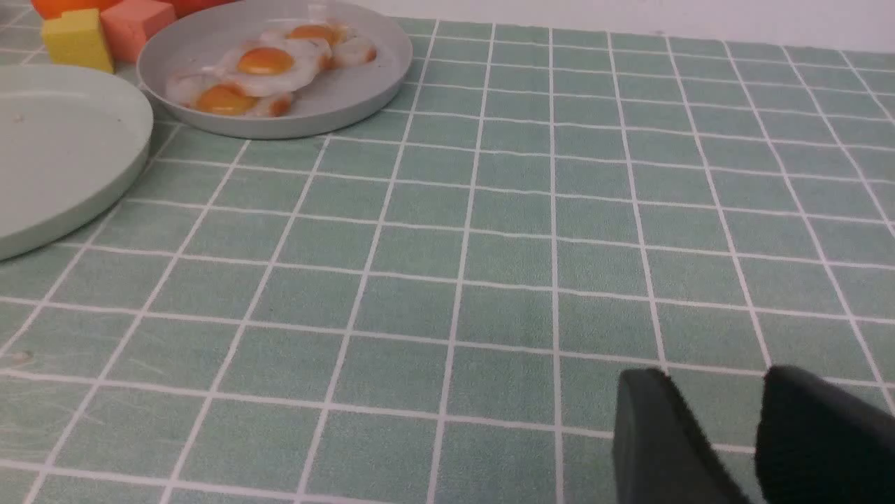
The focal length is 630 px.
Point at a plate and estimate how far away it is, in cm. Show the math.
Pixel: (349, 92)
Edges: (137, 69), (408, 69)
Size in the image = 408 - 137 = 271 px
True size ≈ 18.0 cm
Depth = focal length · true size / size in the image = 630 · 18.0 / 271 = 41.8 cm
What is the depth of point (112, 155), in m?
0.375
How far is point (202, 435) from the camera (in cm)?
25.2
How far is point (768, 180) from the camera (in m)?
0.389
